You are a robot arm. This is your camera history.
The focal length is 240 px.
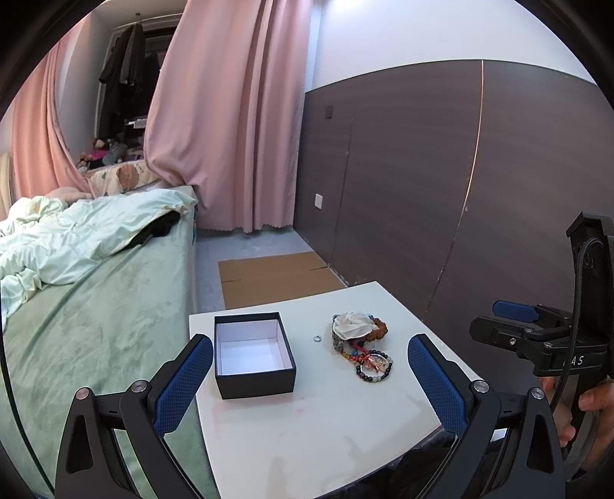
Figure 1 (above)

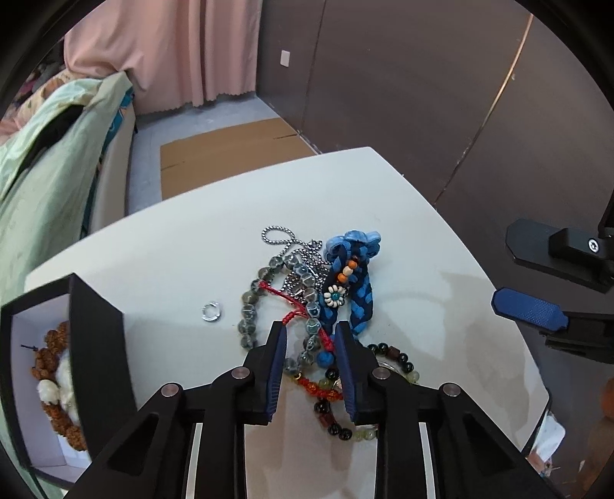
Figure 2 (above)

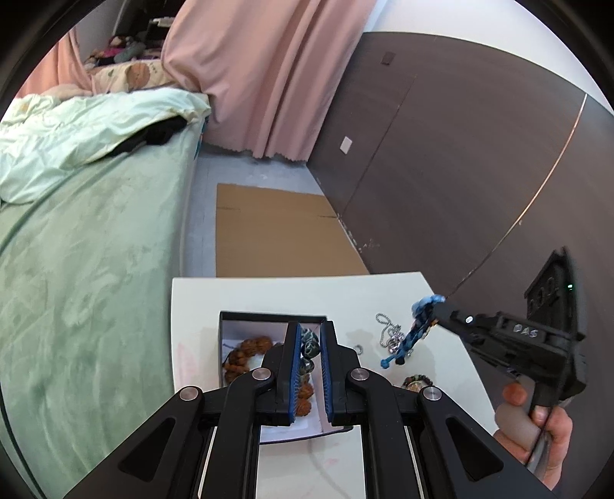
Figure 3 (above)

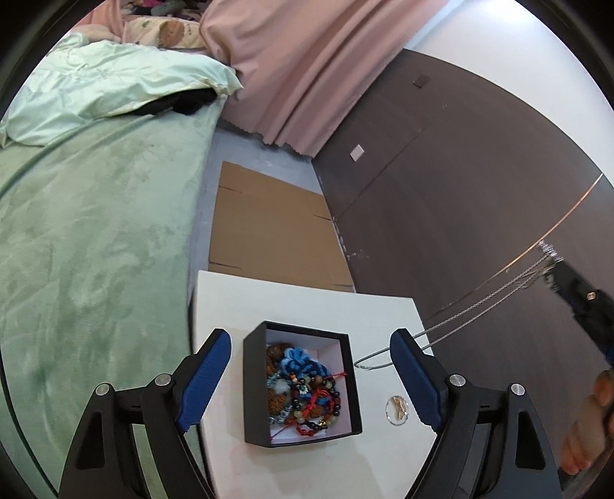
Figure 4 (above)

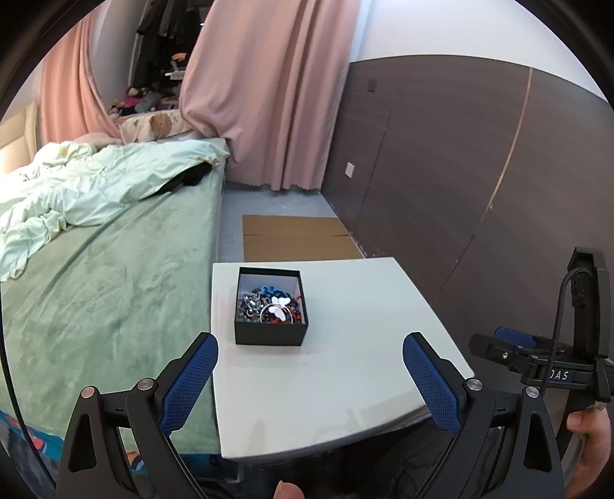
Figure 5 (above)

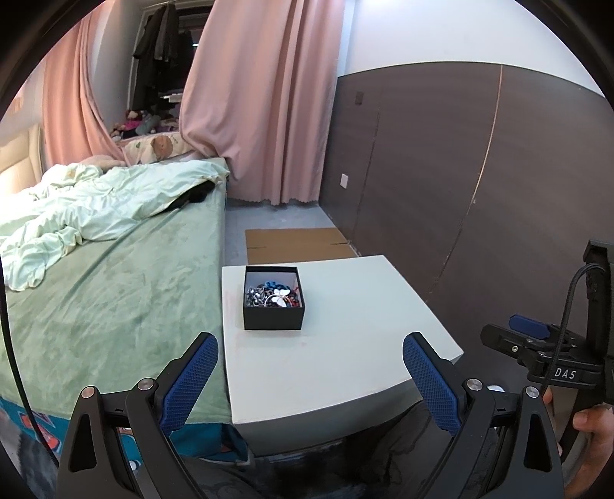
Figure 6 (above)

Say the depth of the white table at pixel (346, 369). 358 mm
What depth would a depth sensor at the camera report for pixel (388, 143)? 1070 mm
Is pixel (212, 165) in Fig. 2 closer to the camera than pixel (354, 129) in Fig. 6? yes
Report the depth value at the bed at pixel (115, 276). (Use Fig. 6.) 436 mm
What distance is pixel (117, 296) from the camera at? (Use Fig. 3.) 209 mm
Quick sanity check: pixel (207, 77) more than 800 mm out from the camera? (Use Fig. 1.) yes
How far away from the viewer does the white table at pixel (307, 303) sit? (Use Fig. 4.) 329 mm
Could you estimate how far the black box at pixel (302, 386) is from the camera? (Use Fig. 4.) 219 mm
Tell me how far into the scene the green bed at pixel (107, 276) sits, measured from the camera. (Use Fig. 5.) 358 mm
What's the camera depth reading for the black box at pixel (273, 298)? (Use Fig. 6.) 430 mm
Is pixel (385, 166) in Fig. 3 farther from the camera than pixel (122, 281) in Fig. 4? yes
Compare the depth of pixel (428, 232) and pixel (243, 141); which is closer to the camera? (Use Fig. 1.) pixel (428, 232)
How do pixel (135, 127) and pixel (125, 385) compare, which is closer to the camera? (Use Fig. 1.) pixel (125, 385)
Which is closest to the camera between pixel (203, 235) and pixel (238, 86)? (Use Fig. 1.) pixel (238, 86)
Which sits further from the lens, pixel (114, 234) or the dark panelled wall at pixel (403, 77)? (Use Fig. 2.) the dark panelled wall at pixel (403, 77)
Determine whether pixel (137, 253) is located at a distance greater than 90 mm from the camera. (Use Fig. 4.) yes
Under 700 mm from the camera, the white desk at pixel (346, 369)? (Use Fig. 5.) yes
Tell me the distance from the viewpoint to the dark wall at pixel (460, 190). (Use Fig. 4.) 733 mm
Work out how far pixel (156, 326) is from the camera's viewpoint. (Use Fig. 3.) 217 mm
